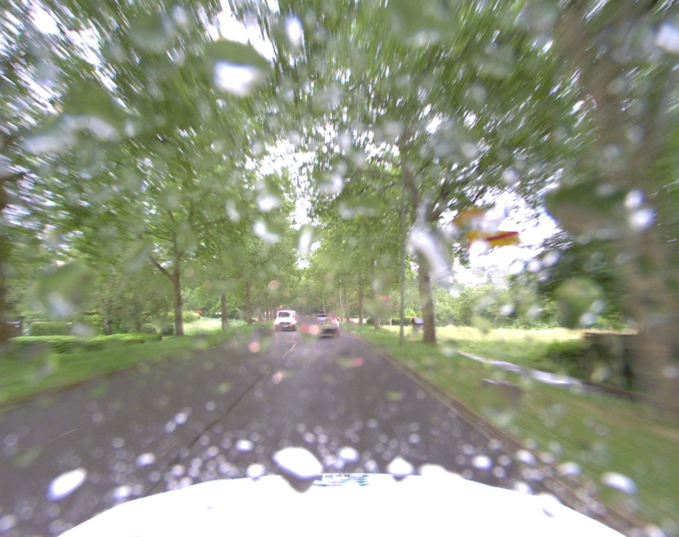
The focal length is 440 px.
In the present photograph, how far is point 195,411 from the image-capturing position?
21.8 feet

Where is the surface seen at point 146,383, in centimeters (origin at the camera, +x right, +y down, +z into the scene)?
(-436, 257, 953)

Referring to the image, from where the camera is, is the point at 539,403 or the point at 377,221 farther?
the point at 377,221

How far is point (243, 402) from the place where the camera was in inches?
289

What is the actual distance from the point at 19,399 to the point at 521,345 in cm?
2771

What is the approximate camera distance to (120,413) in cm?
649

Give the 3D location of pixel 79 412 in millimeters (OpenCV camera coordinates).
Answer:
(-4128, 2259, 6635)

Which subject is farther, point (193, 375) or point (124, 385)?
point (193, 375)

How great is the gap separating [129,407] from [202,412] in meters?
1.53

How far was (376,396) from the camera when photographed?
7787mm

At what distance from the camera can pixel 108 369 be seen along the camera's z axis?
10720 mm

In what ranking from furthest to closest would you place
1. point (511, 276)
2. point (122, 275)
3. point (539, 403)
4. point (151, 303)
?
point (151, 303) → point (122, 275) → point (511, 276) → point (539, 403)

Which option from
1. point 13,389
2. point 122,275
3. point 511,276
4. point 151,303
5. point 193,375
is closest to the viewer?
point 13,389

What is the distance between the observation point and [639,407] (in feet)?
20.0

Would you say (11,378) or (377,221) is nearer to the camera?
(11,378)

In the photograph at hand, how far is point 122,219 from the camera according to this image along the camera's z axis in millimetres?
22399

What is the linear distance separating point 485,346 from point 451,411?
25338 millimetres

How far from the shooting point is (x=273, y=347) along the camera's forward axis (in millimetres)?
19942

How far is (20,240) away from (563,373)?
78.0 feet

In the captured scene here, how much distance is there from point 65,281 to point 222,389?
33.9 m

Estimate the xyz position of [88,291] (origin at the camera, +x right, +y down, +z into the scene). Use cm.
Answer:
(-1904, 171, 3255)

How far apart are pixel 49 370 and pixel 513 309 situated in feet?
59.8

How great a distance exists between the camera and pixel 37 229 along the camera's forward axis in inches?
717
